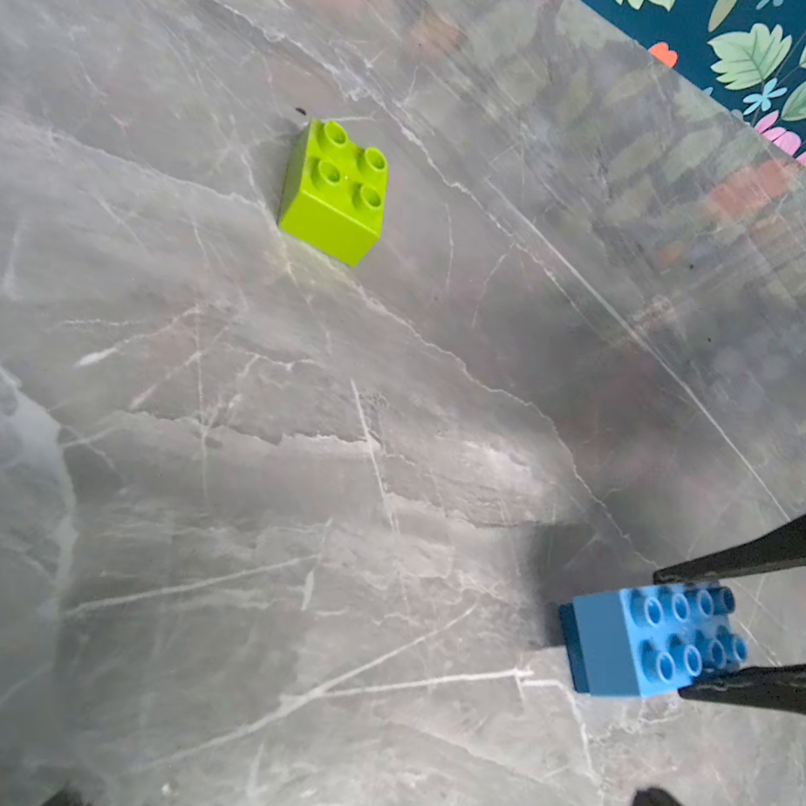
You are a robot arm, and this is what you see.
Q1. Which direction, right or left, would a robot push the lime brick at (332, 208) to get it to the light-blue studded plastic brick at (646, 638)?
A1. Right

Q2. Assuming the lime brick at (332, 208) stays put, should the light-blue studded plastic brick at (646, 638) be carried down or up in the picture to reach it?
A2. Up

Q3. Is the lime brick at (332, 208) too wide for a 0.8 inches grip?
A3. Yes

